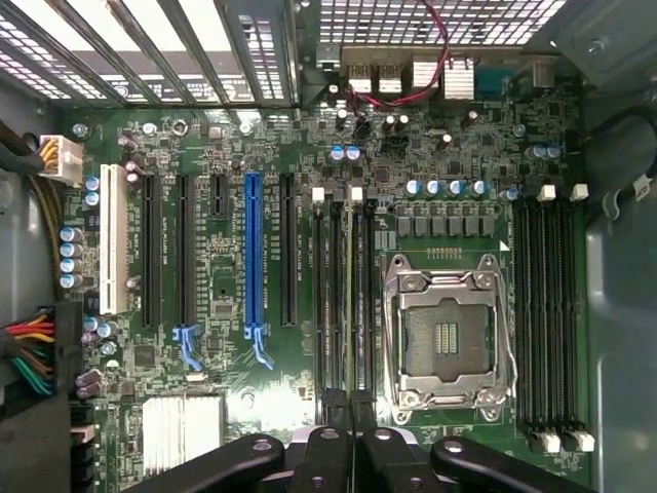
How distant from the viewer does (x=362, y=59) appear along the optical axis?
0.227 m

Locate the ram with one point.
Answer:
[349,298]

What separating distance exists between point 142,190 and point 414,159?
16.5 cm

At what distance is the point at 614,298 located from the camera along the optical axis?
0.769 feet

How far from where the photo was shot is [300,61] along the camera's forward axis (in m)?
0.229

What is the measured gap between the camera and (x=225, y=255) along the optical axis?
0.801 feet

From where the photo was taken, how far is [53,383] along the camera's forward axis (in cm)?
21.6

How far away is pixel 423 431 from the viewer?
24.5 cm

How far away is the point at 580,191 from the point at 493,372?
11.9 centimetres

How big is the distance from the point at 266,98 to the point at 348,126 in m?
0.052

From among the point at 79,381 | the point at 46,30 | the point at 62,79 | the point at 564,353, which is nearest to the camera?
the point at 46,30

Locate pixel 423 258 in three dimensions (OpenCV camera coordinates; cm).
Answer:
(5.9, 0.4, 24.8)

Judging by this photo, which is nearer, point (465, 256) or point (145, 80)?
point (145, 80)

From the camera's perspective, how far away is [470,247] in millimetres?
249

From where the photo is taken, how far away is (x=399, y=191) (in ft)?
0.816

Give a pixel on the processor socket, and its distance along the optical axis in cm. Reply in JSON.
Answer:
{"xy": [449, 333], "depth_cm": 24.5}

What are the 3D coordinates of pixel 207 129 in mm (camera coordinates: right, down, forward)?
(-73, -74, 245)

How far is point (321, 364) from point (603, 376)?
0.170 meters

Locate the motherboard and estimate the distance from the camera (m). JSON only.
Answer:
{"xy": [226, 298], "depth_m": 0.243}

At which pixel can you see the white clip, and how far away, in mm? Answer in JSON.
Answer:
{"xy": [356, 194], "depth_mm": 230}

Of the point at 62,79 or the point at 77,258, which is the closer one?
the point at 62,79
